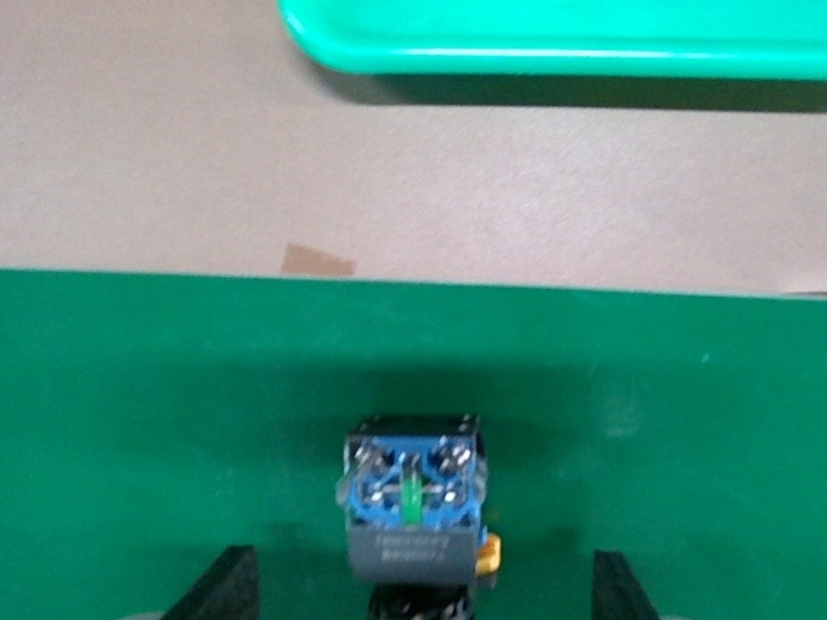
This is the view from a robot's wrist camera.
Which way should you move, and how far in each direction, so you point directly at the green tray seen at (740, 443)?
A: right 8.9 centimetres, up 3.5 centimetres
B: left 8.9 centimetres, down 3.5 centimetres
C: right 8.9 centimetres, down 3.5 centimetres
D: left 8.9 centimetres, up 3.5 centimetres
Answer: A
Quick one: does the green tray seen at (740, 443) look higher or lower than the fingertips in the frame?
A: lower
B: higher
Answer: B
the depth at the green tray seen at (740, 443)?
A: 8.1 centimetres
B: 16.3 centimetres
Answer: B
